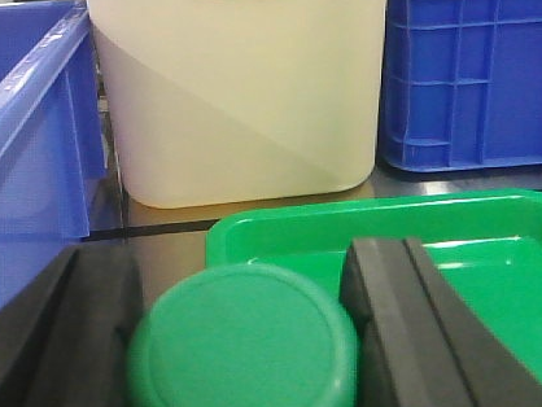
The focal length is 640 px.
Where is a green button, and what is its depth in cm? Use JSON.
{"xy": [243, 355], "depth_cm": 9.4}
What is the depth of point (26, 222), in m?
0.352
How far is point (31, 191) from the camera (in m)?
0.365
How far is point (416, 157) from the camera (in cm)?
56.2
